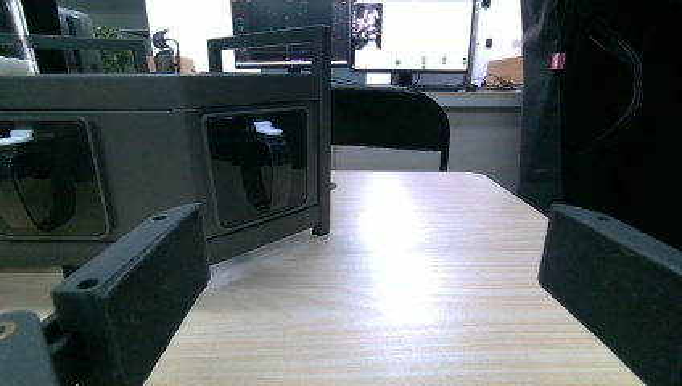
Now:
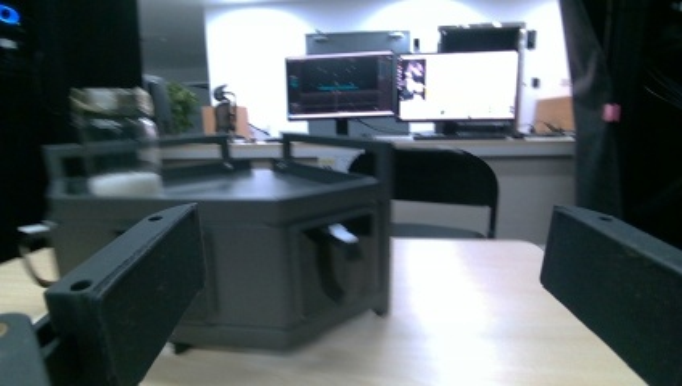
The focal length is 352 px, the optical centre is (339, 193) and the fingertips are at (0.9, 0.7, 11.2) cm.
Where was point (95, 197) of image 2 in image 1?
out of view
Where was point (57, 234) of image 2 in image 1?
out of view
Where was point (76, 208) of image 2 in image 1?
out of view
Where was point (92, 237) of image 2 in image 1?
out of view
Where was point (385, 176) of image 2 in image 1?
[321, 65]
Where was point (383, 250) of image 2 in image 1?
[320, 160]
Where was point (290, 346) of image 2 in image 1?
[210, 263]
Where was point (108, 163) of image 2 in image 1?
out of view
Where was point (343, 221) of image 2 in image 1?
[271, 117]
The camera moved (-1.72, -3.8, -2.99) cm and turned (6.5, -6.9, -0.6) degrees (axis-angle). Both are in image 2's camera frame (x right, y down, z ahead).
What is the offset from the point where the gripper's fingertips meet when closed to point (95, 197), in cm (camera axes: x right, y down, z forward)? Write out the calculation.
Same point in image 1: out of view, so can't triangulate
Depth ≈ 23.1 cm
Right of the camera ≈ -16.2 cm
Down from the camera ≈ 0.3 cm
From the fingertips = (right, down, depth) - fingertips = (-16.2, 0.3, 23.1) - (0.9, 0.7, 11.2) = (-17.1, -0.4, 11.9) cm
Would closing now pinch that exact spot? no
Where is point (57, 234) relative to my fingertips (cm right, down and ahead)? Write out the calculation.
Same point in image 1: out of view, so can't triangulate
Depth ≈ 24.1 cm
Right of the camera ≈ -19.6 cm
Down from the camera ≈ 2.8 cm
From the fingertips = (right, down, depth) - fingertips = (-19.6, 2.8, 24.1) - (0.9, 0.7, 11.2) = (-20.5, 2.1, 12.9) cm
Would closing now pinch that exact spot? no
